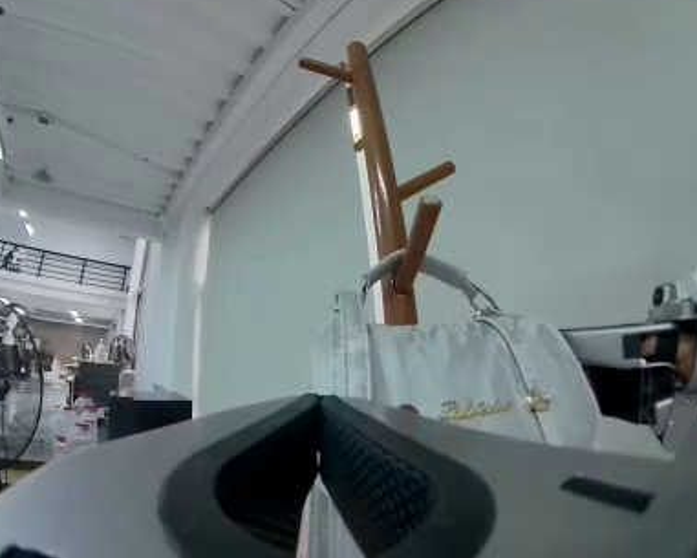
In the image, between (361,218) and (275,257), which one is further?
(275,257)

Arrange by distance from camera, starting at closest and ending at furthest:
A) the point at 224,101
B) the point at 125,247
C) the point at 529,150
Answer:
the point at 529,150 → the point at 224,101 → the point at 125,247

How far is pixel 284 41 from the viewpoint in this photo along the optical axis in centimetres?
112.2

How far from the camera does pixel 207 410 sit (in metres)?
1.662

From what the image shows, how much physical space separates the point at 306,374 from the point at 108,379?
2.708m

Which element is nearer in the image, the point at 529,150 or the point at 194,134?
the point at 529,150

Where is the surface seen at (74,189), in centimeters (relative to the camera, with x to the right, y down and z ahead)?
(-288.4, -93.4, 200.9)

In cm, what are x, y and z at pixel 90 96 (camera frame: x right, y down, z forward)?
(-177.0, -128.2, 120.2)

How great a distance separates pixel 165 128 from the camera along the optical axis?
1685 mm

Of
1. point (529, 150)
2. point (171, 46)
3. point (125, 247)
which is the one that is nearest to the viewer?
point (529, 150)

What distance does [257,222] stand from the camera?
1.595m

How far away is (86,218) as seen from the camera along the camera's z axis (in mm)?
2212

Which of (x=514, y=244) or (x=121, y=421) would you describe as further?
(x=121, y=421)

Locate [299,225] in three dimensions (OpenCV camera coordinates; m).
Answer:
(-0.232, -0.252, 1.276)

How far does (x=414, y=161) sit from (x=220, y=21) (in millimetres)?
1374

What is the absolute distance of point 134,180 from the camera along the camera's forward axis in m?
2.133

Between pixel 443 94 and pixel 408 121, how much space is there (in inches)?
6.15

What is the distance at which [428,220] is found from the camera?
191mm

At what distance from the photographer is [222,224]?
6.608ft

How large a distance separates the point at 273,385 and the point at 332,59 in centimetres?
164.3

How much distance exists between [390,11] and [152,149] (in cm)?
206.7

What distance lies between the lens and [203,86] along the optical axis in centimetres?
144.1

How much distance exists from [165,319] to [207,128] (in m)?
1.620
